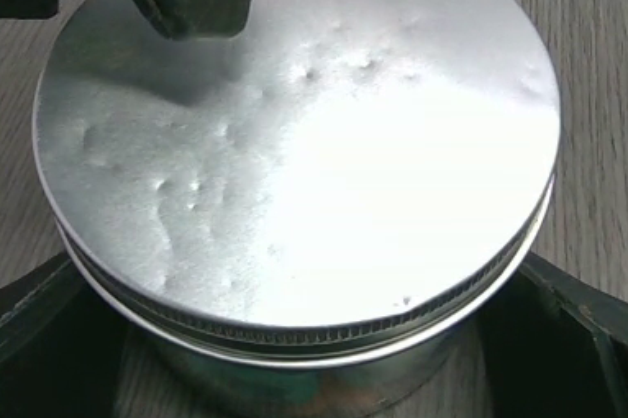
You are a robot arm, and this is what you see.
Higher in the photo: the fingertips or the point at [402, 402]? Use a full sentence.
The fingertips are higher in the photo.
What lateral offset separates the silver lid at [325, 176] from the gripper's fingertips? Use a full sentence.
The off-center distance of the silver lid from the gripper centerline is 0.004 metres right.
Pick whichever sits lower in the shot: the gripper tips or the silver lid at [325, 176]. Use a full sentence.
In the shot, the gripper tips appear lower than the silver lid at [325, 176].
